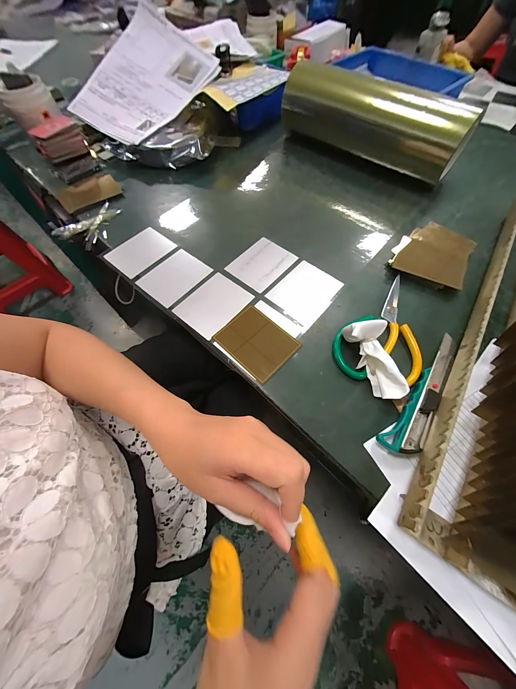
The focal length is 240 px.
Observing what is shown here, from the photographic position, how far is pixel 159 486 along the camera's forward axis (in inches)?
12.19

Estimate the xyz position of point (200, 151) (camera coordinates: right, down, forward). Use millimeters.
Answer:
(-120, -407, 516)

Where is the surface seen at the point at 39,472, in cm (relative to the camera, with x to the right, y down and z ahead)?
(-16.2, 9.5, 18.2)

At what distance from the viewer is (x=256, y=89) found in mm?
556

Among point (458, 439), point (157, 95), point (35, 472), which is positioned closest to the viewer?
point (35, 472)

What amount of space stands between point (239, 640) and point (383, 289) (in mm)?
402

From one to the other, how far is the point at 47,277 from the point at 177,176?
3.876 ft

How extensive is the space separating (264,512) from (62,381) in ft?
0.75

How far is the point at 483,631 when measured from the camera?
0.21m

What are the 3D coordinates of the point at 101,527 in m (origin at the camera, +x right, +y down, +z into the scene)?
(-0.127, 0.149, 0.199)

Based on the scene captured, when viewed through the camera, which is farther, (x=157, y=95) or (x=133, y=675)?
(x=133, y=675)

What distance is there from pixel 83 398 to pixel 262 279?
11.00 inches

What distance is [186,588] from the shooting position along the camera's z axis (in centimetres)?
77.2

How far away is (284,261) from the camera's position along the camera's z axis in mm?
404

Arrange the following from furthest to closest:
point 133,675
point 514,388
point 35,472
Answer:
point 133,675, point 514,388, point 35,472

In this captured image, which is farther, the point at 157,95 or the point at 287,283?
the point at 157,95

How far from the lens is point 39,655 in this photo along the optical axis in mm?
143

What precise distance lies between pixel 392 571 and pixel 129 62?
1542 mm

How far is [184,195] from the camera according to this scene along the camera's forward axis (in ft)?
1.64

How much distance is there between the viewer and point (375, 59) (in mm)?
683

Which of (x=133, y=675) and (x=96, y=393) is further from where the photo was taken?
(x=133, y=675)

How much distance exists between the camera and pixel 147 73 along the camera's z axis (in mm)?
532

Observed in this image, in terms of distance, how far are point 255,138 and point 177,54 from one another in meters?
0.23
